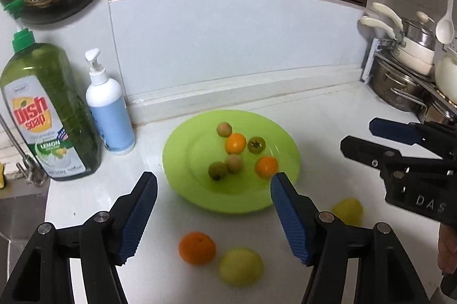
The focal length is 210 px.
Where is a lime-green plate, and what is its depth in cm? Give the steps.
Location: (182, 149)
Edges: (161, 161), (301, 161)
Size in pixels = 301 - 161 = 140 px
True size ≈ 22.0 cm
Distance from the camera = focal length × true size / size in pixels = 210 × 22.0 / 140 = 33.0 cm
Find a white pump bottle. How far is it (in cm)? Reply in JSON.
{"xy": [109, 111], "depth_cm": 28.7}
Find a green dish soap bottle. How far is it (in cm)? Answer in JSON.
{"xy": [51, 111], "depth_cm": 21.7}
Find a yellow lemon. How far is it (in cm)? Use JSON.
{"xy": [241, 267], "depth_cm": 17.6}
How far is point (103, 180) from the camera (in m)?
0.303
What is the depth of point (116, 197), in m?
0.282
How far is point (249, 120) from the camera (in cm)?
40.2
